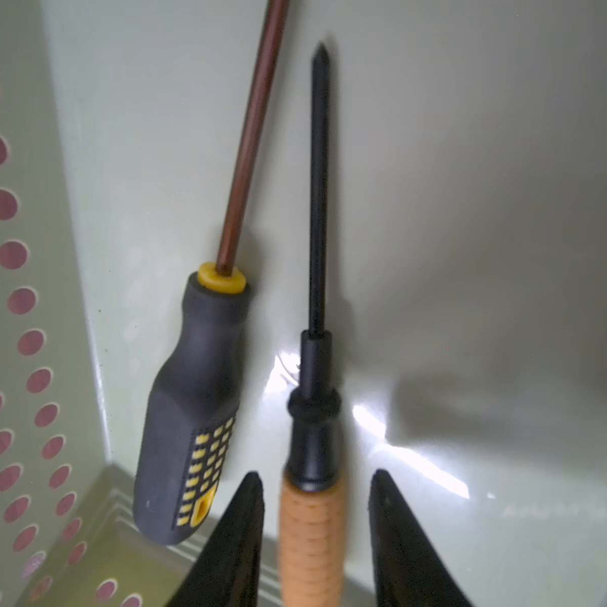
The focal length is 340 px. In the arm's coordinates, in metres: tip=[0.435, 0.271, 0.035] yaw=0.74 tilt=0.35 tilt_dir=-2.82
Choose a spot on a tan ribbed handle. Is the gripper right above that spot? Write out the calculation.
Tan ribbed handle: pixel (313, 525)
Spot straight below the gripper: (333, 474)
Gap right in the picture ≈ -0.004 m
Gap up in the picture ≈ -0.015 m
Picture right, in the arm's axes = (cos(yaw), sin(yaw)) = (cos(0.74), sin(0.74)) = (0.738, 0.674)
Picture up, in the arm's axes = (-sin(yaw), cos(yaw)) = (-0.674, 0.738)
Move = gap right × picture right + gap up × picture up = -0.004 × (0.738, 0.674) + (-0.015) × (-0.674, 0.738) = (0.007, -0.014) m
New position = tip + move = (0.435, 0.271) + (0.007, -0.014) = (0.442, 0.257) m
Distance to move = √(0.007² + (-0.014)²) = 0.016 m
Lined up (within 0.02 m)? 0.016 < 0.02, so yes
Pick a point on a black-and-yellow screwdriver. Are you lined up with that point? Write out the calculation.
Black-and-yellow screwdriver: pixel (192, 421)
Spot straight below the gripper: (333, 474)
Gap right in the picture ≈ -0.043 m
Gap up in the picture ≈ 0.012 m
Picture right, in the arm's axes = (cos(yaw), sin(yaw)) = (cos(0.74), sin(0.74)) = (0.738, 0.674)
Picture up, in the arm's axes = (-sin(yaw), cos(yaw)) = (-0.674, 0.738)
Move = gap right × picture right + gap up × picture up = -0.043 × (0.738, 0.674) + 0.012 × (-0.674, 0.738) = (-0.040, -0.020) m
New position = tip + move = (0.435, 0.271) + (-0.040, -0.020) = (0.395, 0.251) m
Distance to move = √((-0.040)² + (-0.020)²) = 0.045 m
Lined up (within 0.02 m)? 0.045 ≥ 0.02, so no
